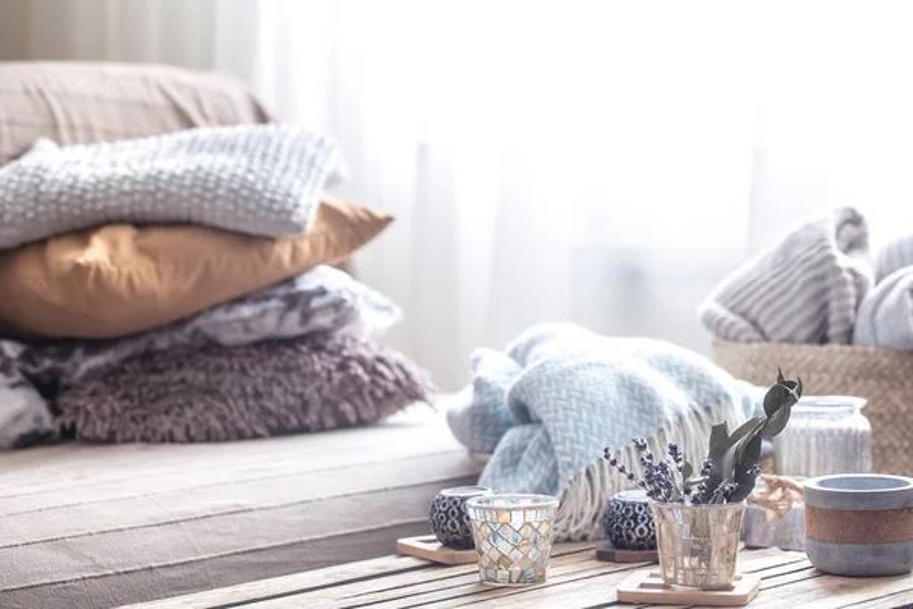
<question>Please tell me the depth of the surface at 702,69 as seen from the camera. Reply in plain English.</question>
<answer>Looks like 2.84 metres.</answer>
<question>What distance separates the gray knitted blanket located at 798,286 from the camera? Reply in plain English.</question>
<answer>About 2.34 metres from the camera.</answer>
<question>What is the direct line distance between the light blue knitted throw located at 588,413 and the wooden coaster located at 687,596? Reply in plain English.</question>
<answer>About 0.31 metres apart.</answer>
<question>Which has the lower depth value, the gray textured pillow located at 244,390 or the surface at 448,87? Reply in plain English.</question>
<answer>The gray textured pillow located at 244,390 is nearer.</answer>
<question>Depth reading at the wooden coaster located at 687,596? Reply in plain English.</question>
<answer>1.74 metres, roughly.</answer>
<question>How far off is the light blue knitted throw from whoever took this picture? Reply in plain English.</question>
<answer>I'd estimate 2.01 metres.</answer>
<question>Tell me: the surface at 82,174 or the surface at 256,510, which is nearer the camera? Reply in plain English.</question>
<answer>The surface at 256,510 is the nearer one.</answer>
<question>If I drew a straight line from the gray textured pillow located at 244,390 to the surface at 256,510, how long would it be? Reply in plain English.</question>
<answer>Close to 0.36 metres.</answer>
